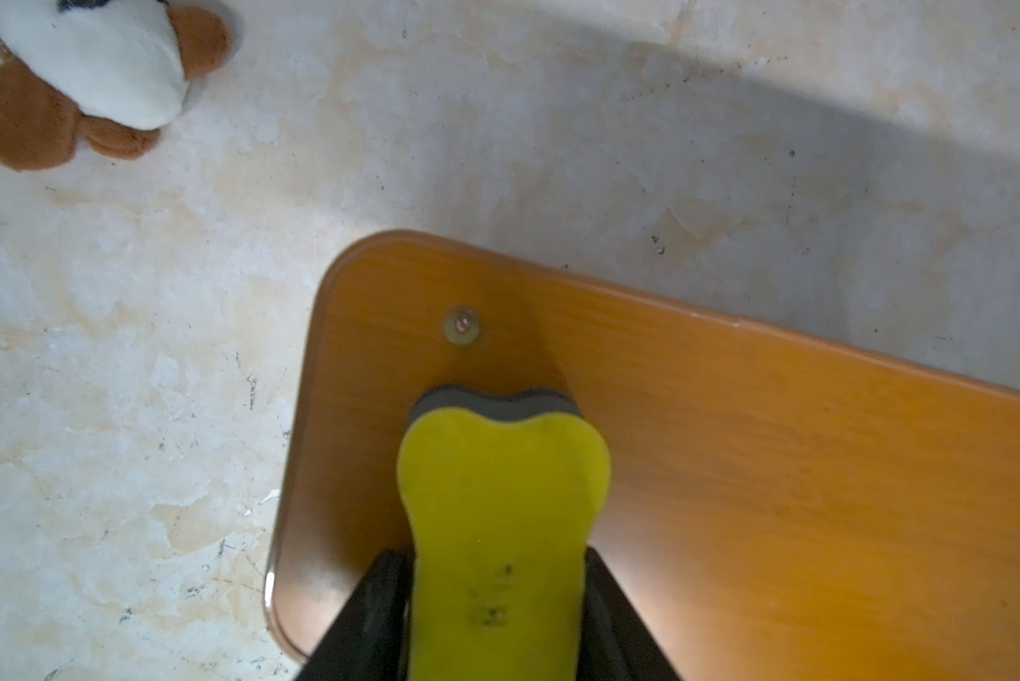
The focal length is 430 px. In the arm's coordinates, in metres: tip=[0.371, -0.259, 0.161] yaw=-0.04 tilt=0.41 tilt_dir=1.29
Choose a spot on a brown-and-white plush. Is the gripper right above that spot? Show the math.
Brown-and-white plush: pixel (88, 50)
Where the gripper would land: (493, 567)
Offset right in the picture ≈ -0.156 m
Offset up in the picture ≈ 0.152 m
Picture right, in the arm's axes = (cos(yaw), sin(yaw)) = (cos(-0.04), sin(-0.04)) = (0.999, -0.040)
Picture up, in the arm's axes = (-sin(yaw), cos(yaw)) = (0.040, 0.999)
Move = offset right * picture right + offset up * picture up = -0.156 * (0.999, -0.040) + 0.152 * (0.040, 0.999) = (-0.150, 0.158) m
Goal = tip + move = (0.371, -0.259) + (-0.150, 0.158) = (0.221, -0.101) m
Length of the move = sqrt((-0.150)^2 + 0.158^2) = 0.218 m
Lined up (within 0.02 m)? 0.218 >= 0.02, so no
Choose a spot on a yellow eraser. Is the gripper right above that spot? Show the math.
Yellow eraser: pixel (502, 489)
Where the gripper would land: (493, 567)
Offset right in the picture ≈ 0.000 m
Offset up in the picture ≈ 0.026 m
Picture right, in the arm's axes = (cos(yaw), sin(yaw)) = (cos(-0.04), sin(-0.04)) = (0.999, -0.040)
Picture up, in the arm's axes = (-sin(yaw), cos(yaw)) = (0.040, 0.999)
Move = offset right * picture right + offset up * picture up = 0.000 * (0.999, -0.040) + 0.026 * (0.040, 0.999) = (0.001, 0.026) m
Goal = tip + move = (0.371, -0.259) + (0.001, 0.026) = (0.372, -0.233) m
Length of the move = sqrt(0.001^2 + 0.026^2) = 0.026 m
Lined up (within 0.02 m)? 0.026 >= 0.02, so no
